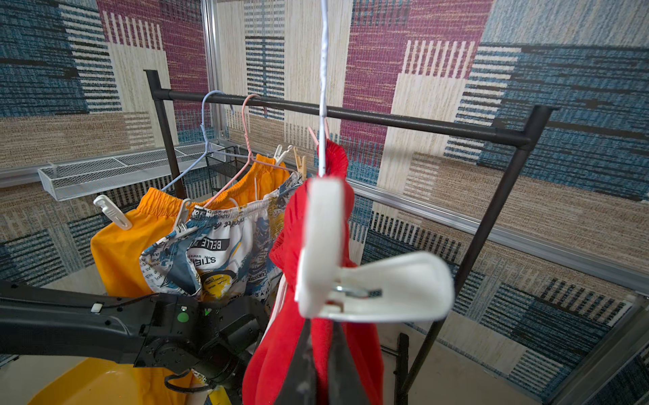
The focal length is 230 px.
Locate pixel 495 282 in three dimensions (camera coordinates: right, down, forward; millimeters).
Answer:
(440, 195, 574)

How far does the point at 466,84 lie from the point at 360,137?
258 millimetres

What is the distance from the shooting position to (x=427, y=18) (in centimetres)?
46.3

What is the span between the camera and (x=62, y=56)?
1.668ft

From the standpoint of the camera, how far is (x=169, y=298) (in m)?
0.32

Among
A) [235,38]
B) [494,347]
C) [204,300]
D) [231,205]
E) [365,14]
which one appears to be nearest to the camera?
[204,300]

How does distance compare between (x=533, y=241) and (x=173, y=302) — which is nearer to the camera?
(x=173, y=302)

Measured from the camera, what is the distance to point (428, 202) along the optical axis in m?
0.60

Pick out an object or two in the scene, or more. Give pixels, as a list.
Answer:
- white clothespin [369, 281]

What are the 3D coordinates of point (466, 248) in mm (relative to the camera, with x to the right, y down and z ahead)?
(376, 116, 586)

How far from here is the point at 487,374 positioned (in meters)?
0.62

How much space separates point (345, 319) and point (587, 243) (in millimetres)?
649

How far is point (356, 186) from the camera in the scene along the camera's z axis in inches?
25.57

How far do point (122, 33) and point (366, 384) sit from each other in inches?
33.80

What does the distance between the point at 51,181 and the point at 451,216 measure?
0.89 m

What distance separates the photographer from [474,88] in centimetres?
46.5

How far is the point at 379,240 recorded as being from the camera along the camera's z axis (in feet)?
2.35

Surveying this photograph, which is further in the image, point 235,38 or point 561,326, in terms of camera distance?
point 235,38
